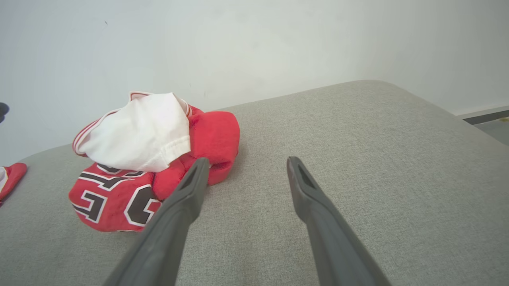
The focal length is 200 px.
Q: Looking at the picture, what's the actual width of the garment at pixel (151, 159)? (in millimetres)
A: 120 mm.
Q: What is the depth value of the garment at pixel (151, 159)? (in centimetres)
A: 20.3 cm.
